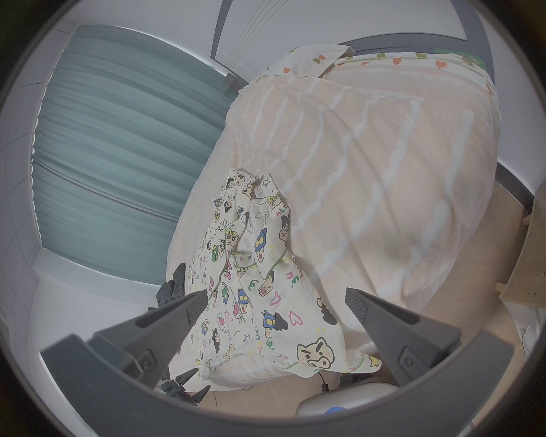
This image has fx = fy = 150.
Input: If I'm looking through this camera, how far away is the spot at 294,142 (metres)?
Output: approx. 0.295 m
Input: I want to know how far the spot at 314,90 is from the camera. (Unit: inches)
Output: approx. 9.5 in
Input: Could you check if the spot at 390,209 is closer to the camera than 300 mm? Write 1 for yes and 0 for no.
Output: 1
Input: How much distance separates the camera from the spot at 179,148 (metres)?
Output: approx. 1.306 m
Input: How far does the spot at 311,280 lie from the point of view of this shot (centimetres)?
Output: approx. 19.0 cm
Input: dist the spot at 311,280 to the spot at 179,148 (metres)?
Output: approx. 1.735 m
